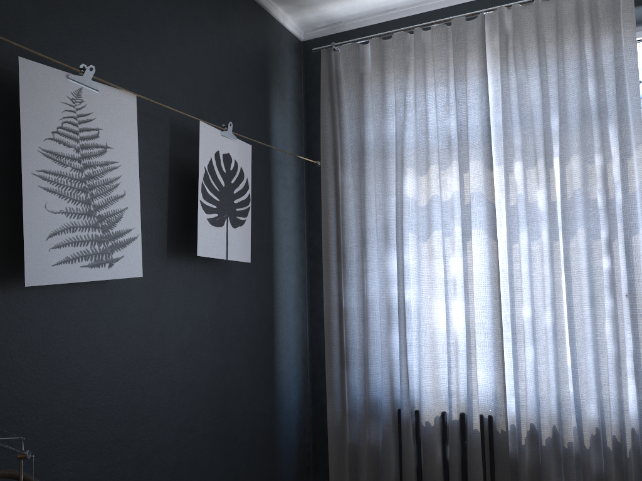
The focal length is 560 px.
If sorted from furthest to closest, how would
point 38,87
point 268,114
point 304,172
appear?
point 304,172
point 268,114
point 38,87

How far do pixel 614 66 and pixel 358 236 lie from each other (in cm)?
147

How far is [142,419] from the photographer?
81.7 inches

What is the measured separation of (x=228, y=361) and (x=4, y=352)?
44.5 inches

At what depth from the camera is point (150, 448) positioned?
2.10 meters

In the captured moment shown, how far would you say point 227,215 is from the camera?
2.47 metres

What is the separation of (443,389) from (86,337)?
5.83 ft

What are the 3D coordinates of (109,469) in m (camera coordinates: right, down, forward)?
(-0.73, 0.76, 1.92)

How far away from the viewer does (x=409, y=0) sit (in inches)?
124

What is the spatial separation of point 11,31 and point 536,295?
2.33 meters

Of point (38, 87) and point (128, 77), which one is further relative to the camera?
point (128, 77)

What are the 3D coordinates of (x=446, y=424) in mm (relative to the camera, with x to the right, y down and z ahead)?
(635, 892, 2822)

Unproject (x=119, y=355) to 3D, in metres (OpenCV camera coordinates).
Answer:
(-0.72, 0.38, 1.99)

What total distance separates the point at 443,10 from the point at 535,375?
6.65 ft

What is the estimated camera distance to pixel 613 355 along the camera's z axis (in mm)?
2495

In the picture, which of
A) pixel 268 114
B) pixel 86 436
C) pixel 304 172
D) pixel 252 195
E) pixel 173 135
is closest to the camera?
pixel 86 436

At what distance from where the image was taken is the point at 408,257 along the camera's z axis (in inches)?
117

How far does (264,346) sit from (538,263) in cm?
142

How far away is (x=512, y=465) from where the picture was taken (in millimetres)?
2656

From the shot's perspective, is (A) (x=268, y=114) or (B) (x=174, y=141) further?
(A) (x=268, y=114)

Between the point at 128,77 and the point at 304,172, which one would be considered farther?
the point at 304,172

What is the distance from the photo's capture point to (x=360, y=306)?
3022 mm

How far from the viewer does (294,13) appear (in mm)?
3252
